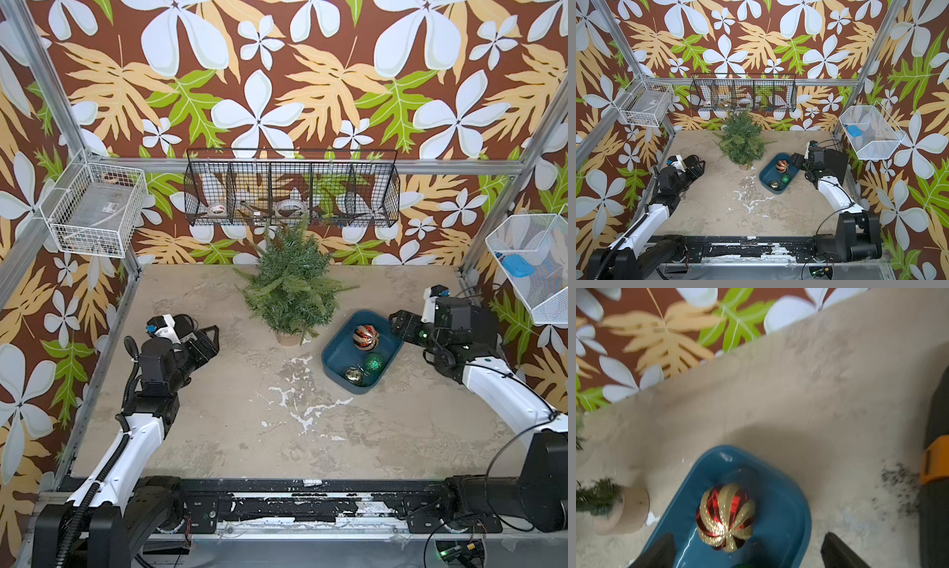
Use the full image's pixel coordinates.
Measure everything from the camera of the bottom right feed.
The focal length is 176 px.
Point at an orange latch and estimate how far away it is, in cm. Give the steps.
Location: (941, 458)
Endpoints: (940, 478), (944, 435)
Span in the image = sqrt((944 - 940)^2 + (478 - 435)^2) = 43 px
Physical span: about 3.8 cm
Depth = focal length * physical span / span in the image = 176 * 3.8 / 43 = 15.6 cm
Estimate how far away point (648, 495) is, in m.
0.341
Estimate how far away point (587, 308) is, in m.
0.333
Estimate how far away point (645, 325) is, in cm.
36.7
